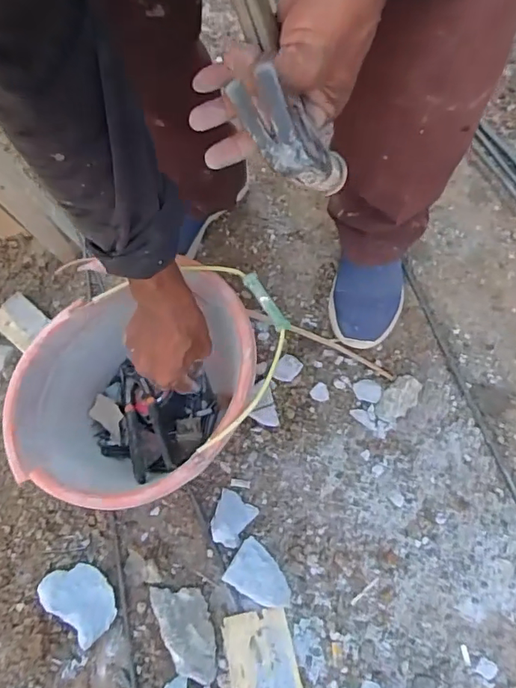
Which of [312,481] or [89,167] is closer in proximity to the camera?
[89,167]

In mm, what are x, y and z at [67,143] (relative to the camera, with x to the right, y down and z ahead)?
(-127, -133, 323)

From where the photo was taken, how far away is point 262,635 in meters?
0.609

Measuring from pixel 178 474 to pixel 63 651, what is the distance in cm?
32.2

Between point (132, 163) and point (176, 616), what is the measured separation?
0.533 m

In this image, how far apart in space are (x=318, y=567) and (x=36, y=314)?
0.560 m

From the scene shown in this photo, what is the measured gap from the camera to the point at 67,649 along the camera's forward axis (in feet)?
2.015

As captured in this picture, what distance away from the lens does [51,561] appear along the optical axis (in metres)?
0.650

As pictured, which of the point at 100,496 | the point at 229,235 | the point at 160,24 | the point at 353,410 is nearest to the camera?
the point at 160,24

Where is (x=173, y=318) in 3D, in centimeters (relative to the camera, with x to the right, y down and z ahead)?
(-8.9, -2.7, 50.8)

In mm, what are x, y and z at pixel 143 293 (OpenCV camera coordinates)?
(-117, -52, 500)

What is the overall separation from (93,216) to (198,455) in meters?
0.253

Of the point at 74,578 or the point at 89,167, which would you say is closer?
the point at 89,167

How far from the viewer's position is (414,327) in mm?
763

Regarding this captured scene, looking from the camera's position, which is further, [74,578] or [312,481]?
[312,481]

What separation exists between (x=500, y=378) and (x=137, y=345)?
1.771 feet

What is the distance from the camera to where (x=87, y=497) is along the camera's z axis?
19.73 inches

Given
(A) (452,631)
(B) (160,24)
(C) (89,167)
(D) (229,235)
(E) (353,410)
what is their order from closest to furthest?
(C) (89,167) < (B) (160,24) < (A) (452,631) < (E) (353,410) < (D) (229,235)

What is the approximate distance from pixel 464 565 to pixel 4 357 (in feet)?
2.353

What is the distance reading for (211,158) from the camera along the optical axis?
1.301 feet

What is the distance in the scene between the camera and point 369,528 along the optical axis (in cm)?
66.4

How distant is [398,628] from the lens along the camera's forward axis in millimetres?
615

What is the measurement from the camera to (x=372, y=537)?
658mm
